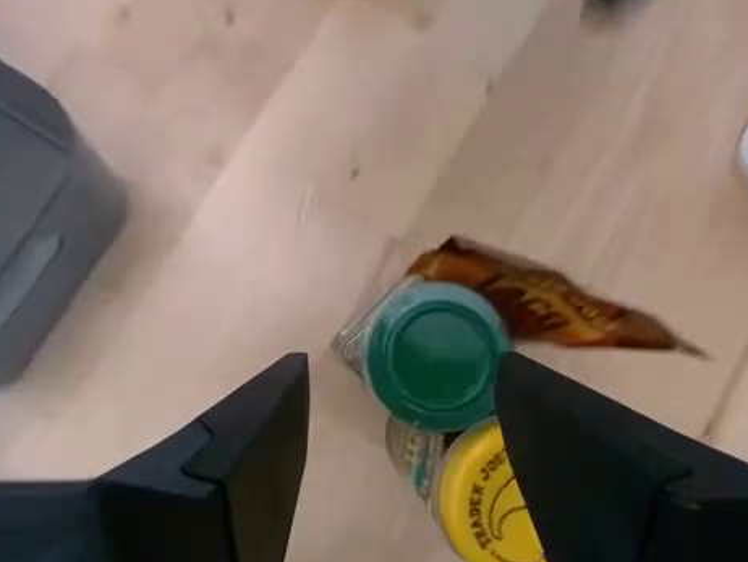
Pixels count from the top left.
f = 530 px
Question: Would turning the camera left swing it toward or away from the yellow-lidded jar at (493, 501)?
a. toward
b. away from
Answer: b. away from

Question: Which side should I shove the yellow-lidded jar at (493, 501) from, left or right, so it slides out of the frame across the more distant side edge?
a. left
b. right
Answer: b. right

